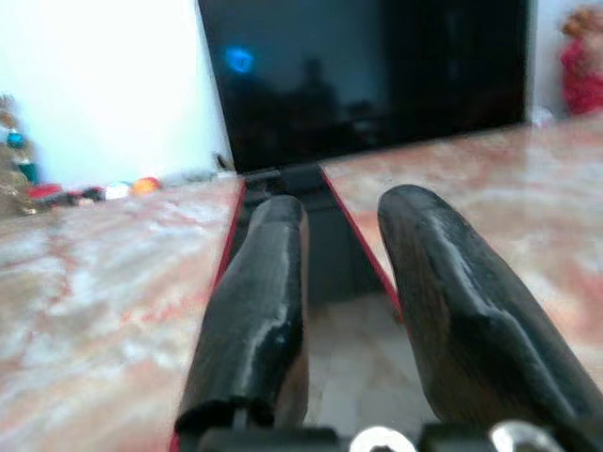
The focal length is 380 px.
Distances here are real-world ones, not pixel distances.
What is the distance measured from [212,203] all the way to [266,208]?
657mm

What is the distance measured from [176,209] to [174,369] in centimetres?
48.3

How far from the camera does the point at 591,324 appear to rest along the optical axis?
10.61 inches

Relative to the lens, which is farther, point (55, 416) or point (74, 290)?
point (74, 290)

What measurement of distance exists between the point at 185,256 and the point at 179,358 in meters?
0.214

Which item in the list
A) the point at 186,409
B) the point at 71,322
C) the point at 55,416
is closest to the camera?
the point at 186,409

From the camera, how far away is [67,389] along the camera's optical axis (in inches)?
11.34

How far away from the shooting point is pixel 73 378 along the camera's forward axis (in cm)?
29.9

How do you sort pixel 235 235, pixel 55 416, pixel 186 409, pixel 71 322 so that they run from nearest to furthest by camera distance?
pixel 186 409
pixel 55 416
pixel 71 322
pixel 235 235

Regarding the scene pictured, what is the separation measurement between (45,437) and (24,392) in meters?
0.066

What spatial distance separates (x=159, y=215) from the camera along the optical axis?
714mm

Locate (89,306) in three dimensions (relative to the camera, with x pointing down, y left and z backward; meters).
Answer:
(0.090, 0.226, -0.411)

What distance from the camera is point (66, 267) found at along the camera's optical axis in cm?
53.2

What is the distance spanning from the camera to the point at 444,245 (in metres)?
0.067

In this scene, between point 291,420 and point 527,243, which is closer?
point 291,420

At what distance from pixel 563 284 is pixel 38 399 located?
425mm

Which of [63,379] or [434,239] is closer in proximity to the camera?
[434,239]

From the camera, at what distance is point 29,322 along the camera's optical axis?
398mm

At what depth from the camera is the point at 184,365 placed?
29.2cm

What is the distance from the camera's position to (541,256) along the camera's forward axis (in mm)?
363

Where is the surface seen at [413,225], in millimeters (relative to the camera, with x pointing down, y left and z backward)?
(0, -23, -77)

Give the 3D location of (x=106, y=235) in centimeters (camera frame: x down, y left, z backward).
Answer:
(2.2, 32.7, -64.6)

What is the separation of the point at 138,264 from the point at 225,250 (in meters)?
0.115
